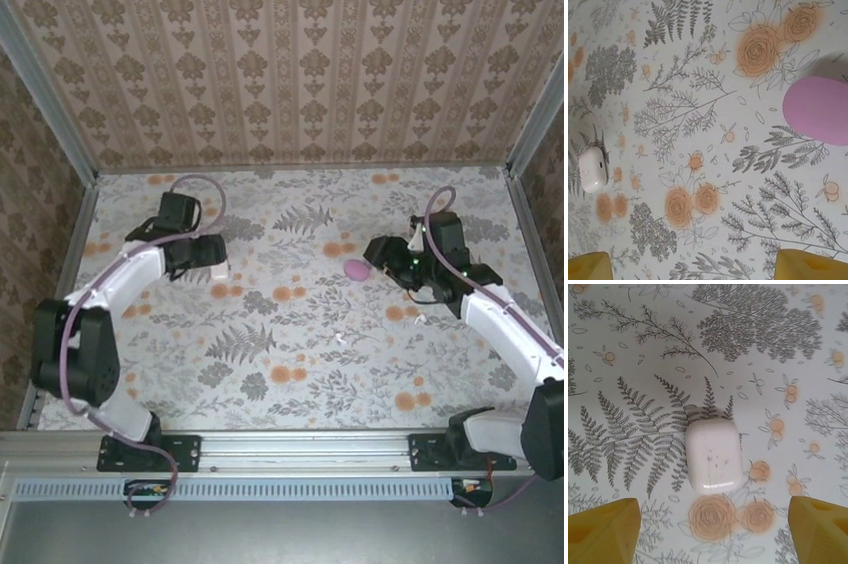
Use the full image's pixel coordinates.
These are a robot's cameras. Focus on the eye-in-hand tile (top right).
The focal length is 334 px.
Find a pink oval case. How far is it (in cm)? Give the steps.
Pixel: (829, 110)
Endpoints: (819, 141), (839, 81)
Size in the image = √((839 − 819)² + (141 − 81)²) = 63 px
Actual size ≈ 4.0 cm
Depth = focal length × actual size / size in the image = 334 × 4.0 / 63 = 21.2 cm
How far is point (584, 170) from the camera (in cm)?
44.5
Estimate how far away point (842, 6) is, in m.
0.233
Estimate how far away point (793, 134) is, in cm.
25.6
